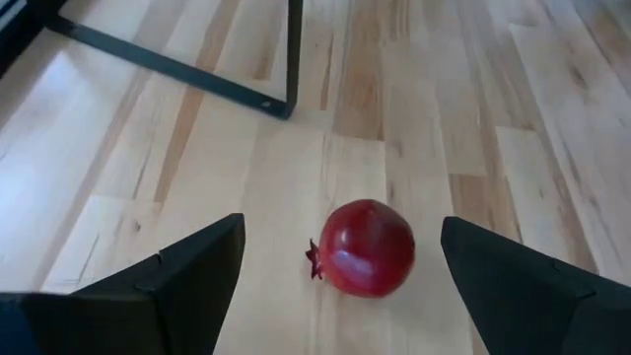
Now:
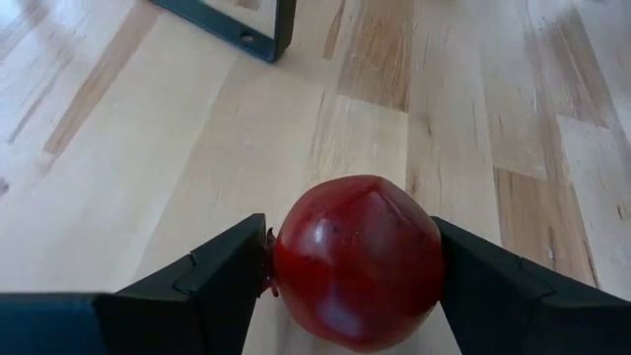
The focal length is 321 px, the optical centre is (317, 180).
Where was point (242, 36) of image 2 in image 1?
[261, 103]
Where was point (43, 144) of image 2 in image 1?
[153, 197]
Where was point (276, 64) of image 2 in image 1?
[289, 120]
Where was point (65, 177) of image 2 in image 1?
[171, 216]
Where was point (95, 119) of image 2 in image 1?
[179, 176]
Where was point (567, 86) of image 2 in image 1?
[503, 102]
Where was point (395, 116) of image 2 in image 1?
[375, 145]
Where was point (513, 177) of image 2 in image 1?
[462, 179]
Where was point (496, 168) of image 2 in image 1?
[450, 174]
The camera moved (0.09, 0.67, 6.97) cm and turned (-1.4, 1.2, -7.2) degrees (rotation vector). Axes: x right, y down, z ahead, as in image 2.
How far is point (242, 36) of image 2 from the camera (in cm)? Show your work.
Match in image 1: (261, 103)
Lens distortion: small
With the camera's turn undone = (261, 103) rotated by (1.4, -1.2, 7.2) degrees = (264, 87)
Shift in y = 87 - 36 = 51 px
Pixels from centre = 87 - 180 = -93 px
Depth = (focal length · move down - pixels from centre · move ahead) / shift = (321 · 0.67 - (-93) · 6.97) / 51 = (215.07 - (-648.21)) / 51 = 863.28 / 51 = 16.9 cm
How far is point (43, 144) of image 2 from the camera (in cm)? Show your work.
Match in image 1: (153, 197)
Lens distortion: small
With the camera's turn undone = (153, 197) rotated by (1.4, -1.2, 7.2) degrees = (144, 168)
Shift in x = 144 - 43 = 101 px
Pixels from centre = 144 - 317 = -173 px
Depth = (focal length · move right - pixels from centre · move ahead) / shift = (321 · 0.09 - (-173) · 6.97) / 101 = (28.89 - (-1205.81)) / 101 = 1234.7 / 101 = 12.2 cm
